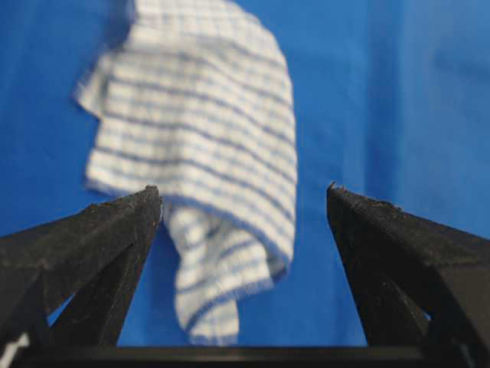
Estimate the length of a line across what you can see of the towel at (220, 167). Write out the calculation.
Actual size ≈ 15.9 cm
Edge pixels: (87, 182), (296, 160)
Size in pixels = √((296 − 87)² + (182 − 160)²) = 210 px
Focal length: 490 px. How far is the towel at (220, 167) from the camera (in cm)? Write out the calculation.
Distance from the camera = focal length × actual size / size in pixels = 490 × 15.9 / 210 = 37.1 cm
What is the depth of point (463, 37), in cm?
45.7
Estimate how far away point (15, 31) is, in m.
0.419
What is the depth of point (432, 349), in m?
0.089
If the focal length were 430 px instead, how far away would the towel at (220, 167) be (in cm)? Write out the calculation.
Distance from the camera = focal length × actual size / size in pixels = 430 × 15.9 / 210 = 32.6 cm
